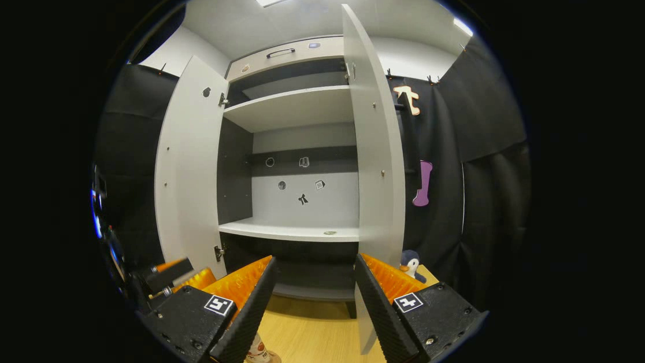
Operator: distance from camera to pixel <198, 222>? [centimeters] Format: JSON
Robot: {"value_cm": 40.8}
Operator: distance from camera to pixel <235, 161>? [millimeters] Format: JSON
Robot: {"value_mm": 647}
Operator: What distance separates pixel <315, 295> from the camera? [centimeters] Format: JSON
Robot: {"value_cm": 40.0}
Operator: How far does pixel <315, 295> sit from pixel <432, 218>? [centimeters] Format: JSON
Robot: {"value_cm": 77.2}
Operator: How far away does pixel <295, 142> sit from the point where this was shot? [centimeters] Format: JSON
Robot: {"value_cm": 73.9}
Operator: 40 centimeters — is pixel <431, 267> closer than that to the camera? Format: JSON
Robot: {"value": false}
